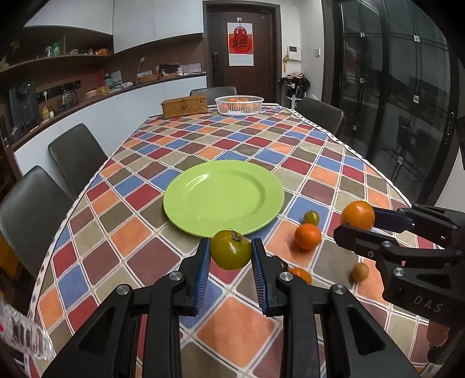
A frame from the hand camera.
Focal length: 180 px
* **the yellow-green tomato at pixel <230, 249> span across:** 0.03 metres
* **the woven box at pixel <189, 105> camera range:** 0.87 metres
* **Euclidean the woven box at pixel <189, 105>–the orange fruit at pixel <357, 214>:** 0.97 metres
* **camera-to-orange fruit at pixel <357, 214> distance:** 0.12 metres
